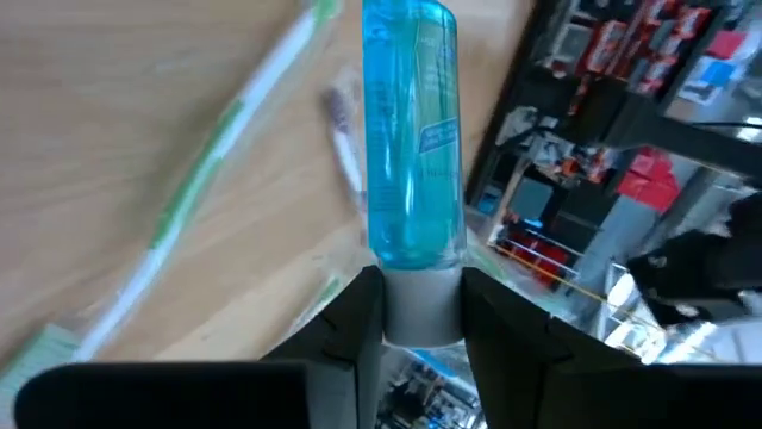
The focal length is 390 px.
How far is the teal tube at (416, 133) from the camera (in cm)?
10.6
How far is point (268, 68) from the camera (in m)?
0.139
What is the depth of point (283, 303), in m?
0.258
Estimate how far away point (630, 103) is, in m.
0.444
